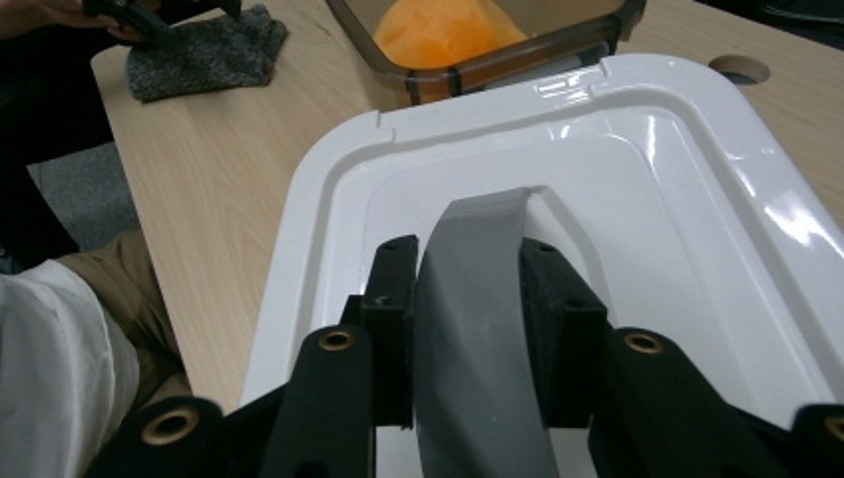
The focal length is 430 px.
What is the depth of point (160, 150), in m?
0.423
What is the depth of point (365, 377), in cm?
6.1
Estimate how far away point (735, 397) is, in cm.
9.6
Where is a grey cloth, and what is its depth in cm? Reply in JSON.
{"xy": [221, 56], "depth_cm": 46.4}
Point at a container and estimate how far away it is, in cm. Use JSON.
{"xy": [576, 28], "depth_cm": 23.0}
